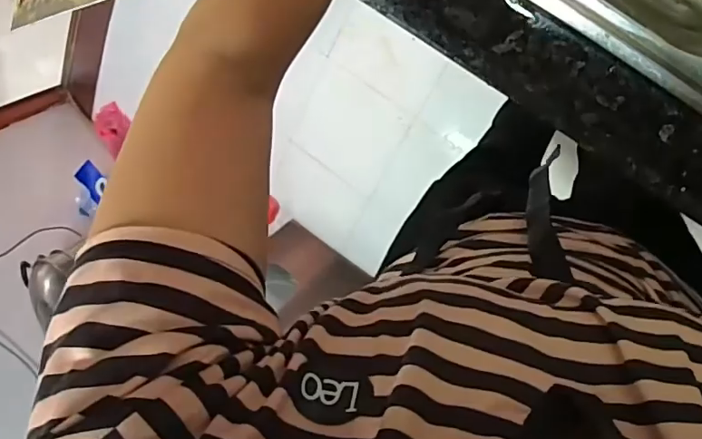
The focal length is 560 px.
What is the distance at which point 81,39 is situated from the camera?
2.049m

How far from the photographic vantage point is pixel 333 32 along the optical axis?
57.60 inches

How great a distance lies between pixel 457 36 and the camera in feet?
1.659

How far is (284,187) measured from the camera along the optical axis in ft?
5.901

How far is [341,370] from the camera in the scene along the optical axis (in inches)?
9.38

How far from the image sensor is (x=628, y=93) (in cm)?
45.7
